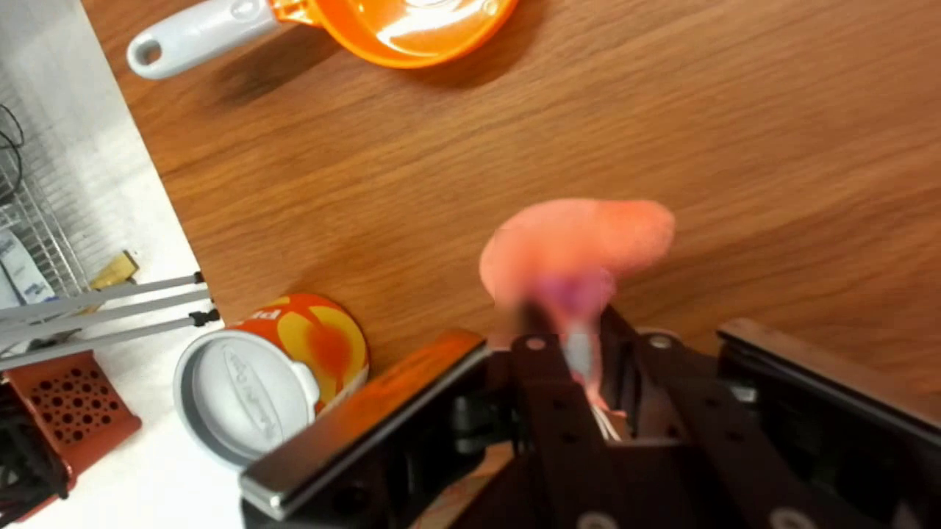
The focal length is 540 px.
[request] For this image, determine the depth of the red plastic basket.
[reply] about 48 inches
